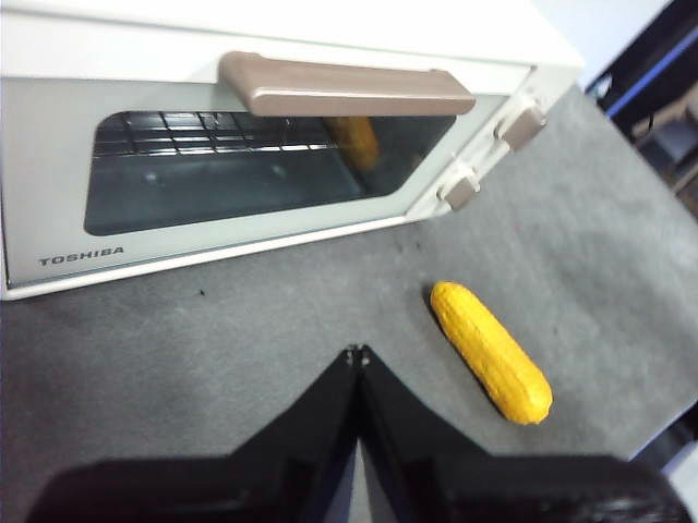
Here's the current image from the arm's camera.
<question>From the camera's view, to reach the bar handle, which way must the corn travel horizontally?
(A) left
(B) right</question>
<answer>A</answer>
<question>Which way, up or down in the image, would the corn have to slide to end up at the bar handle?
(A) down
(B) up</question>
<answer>B</answer>
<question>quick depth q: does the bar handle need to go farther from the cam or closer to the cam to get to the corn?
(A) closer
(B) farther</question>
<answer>B</answer>
